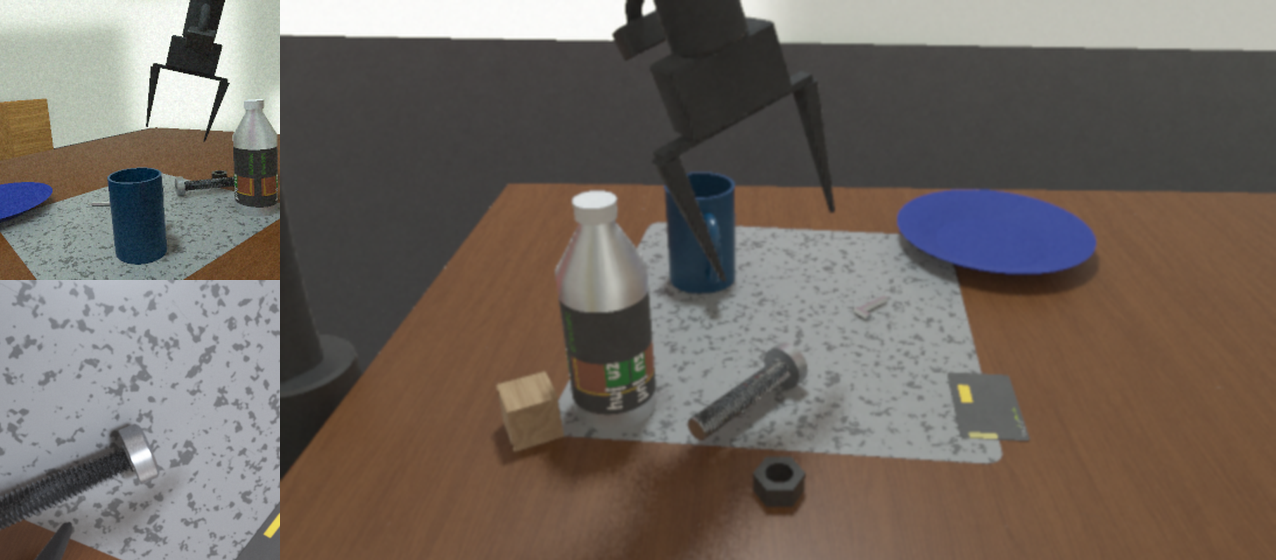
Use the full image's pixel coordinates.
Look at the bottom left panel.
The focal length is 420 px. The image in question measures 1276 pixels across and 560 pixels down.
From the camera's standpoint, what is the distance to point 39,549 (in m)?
0.301

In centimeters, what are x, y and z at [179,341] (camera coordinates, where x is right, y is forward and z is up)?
(2.6, 27.4, 5.1)

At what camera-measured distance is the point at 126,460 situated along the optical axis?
0.870 feet

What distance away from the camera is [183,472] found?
1.011ft

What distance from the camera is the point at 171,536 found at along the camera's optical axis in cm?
32.5

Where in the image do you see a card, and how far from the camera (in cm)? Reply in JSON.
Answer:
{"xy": [277, 542], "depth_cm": 35.4}

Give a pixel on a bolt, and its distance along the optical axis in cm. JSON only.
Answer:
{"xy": [66, 485], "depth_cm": 26.1}

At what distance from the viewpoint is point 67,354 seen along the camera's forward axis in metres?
0.261

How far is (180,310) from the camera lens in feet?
0.879

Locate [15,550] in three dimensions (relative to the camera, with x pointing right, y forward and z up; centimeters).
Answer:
(-8.6, 29.7, -9.1)

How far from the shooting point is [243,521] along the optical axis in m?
0.338

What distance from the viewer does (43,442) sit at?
0.275 metres
